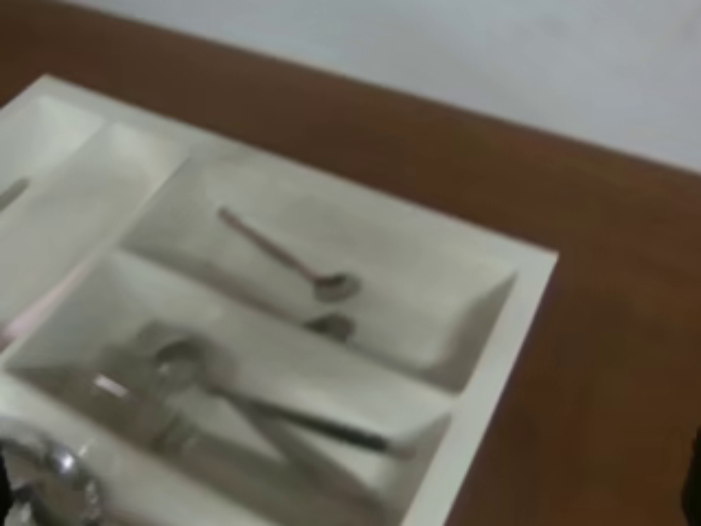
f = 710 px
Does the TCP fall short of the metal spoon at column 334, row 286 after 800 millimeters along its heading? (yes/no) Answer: No.
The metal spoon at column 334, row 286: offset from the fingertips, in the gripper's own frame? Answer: Left: 6 millimeters / down: 182 millimeters / forward: 342 millimeters.
